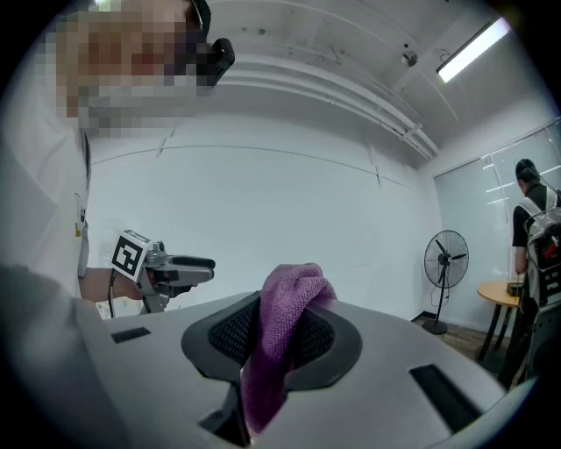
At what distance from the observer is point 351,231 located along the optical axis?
47.04 inches

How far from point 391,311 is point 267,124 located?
102.30 inches

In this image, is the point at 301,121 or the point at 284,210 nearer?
the point at 284,210

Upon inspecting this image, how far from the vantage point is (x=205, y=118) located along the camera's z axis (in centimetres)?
105.5

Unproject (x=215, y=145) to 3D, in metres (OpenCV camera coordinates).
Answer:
(-0.591, -0.724, 1.027)

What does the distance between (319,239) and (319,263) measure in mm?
202

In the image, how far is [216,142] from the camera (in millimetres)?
1036

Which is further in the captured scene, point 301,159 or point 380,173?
point 380,173

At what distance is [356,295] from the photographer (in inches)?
43.58

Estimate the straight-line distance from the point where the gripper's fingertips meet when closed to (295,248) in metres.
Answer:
0.962

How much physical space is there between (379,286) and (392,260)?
0.358 meters

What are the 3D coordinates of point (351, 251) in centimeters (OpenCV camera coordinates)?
(68.6, 25.3, 116.8)

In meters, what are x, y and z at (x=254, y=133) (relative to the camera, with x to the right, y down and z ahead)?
(-0.251, -0.892, 1.135)

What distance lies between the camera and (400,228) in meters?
1.376

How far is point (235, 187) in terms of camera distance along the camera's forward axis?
1.014 m

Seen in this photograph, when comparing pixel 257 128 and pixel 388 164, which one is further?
pixel 388 164

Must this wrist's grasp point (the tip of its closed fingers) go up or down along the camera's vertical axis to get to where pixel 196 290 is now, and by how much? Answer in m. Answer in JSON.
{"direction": "down", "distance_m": 0.436}

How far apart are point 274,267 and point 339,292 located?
661mm

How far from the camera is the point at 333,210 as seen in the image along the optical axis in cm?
118.5

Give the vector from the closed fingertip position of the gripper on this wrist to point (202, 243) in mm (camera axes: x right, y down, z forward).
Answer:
(-566, 84, 790)

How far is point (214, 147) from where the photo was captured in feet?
3.350

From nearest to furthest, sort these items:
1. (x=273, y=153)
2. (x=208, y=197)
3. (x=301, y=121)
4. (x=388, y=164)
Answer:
1. (x=208, y=197)
2. (x=273, y=153)
3. (x=301, y=121)
4. (x=388, y=164)

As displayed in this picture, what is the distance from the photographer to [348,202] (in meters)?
1.242

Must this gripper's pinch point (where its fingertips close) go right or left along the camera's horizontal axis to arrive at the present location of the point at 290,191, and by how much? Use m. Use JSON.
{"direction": "right", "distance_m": 0.095}

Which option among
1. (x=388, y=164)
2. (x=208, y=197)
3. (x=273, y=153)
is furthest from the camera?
(x=388, y=164)

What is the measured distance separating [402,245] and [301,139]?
1.794 meters

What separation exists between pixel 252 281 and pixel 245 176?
2.750 feet
